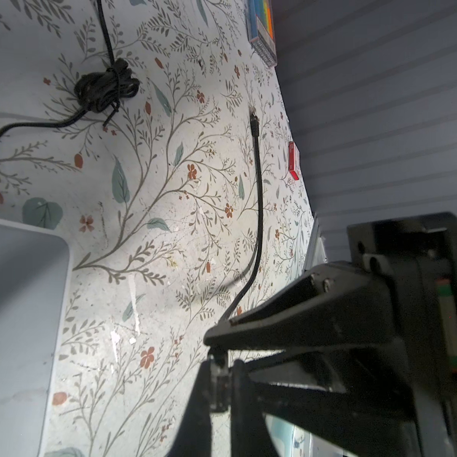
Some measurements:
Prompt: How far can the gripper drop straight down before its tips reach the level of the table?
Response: 4.0 in

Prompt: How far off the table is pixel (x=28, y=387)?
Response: 0.9 in

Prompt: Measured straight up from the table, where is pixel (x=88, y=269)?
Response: 0.0 in

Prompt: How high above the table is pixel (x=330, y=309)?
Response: 5.4 in

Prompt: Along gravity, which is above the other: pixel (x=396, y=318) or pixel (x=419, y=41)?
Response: pixel (x=419, y=41)

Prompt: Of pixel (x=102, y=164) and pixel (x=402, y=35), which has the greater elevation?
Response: pixel (x=402, y=35)

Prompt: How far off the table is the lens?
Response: 6.3 in

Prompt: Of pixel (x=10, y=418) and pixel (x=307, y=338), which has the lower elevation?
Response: pixel (x=10, y=418)

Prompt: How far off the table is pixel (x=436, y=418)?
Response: 6.6 in

